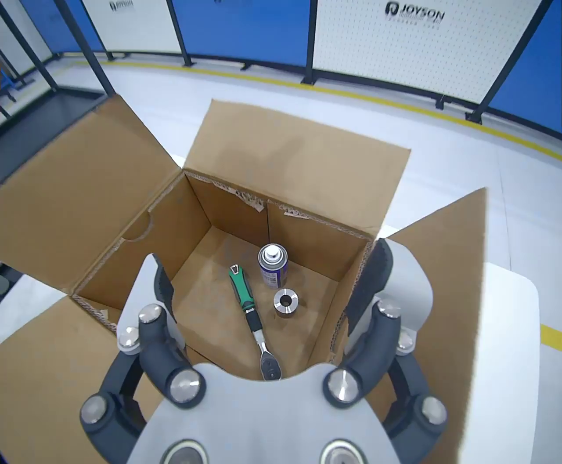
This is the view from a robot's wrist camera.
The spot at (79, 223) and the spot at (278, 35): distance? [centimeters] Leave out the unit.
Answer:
239.7
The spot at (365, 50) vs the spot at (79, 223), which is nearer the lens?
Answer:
spot at (79, 223)
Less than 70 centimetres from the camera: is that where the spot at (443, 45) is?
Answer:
No
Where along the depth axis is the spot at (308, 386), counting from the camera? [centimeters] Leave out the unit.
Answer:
5.9
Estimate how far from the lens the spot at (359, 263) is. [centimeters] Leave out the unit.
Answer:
26.4
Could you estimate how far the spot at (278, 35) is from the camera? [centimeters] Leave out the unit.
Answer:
183.3
